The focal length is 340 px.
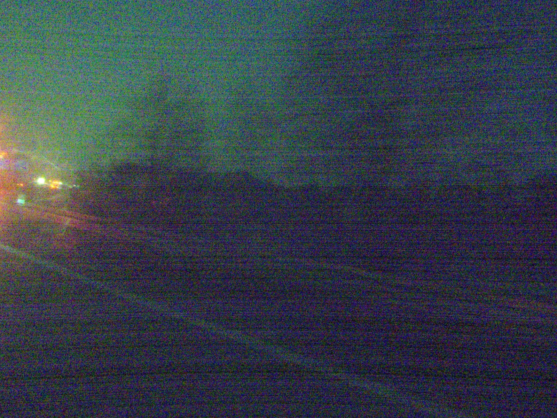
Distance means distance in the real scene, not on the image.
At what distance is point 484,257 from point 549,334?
20.1 ft

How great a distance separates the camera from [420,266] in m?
11.7

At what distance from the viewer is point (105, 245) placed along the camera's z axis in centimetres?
1081

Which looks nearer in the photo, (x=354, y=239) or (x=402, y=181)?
(x=354, y=239)

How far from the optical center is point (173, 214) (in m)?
16.3

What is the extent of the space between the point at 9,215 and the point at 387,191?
16539 millimetres

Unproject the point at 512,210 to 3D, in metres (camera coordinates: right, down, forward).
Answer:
(6.49, 0.04, 9.82)

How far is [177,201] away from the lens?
1730cm

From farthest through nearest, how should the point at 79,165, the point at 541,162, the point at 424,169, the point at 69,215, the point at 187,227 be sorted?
the point at 79,165
the point at 187,227
the point at 69,215
the point at 424,169
the point at 541,162

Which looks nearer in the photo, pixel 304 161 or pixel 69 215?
pixel 304 161

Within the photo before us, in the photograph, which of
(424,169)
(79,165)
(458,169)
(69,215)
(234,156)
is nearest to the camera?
(458,169)

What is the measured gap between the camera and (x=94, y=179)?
77.2ft

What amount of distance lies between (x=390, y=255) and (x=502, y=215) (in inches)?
125

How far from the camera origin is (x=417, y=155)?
976cm

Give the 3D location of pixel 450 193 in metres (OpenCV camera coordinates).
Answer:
(5.00, -0.43, 10.20)

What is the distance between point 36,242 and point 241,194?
7.91 metres

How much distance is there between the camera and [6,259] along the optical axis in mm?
7361

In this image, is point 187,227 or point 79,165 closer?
point 187,227

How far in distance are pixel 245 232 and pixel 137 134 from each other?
7.12 m

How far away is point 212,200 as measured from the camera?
1570cm

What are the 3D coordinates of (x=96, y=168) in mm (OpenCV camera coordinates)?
(-12332, -2628, 22826)

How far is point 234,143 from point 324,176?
6.14 metres

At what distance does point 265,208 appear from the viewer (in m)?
16.1
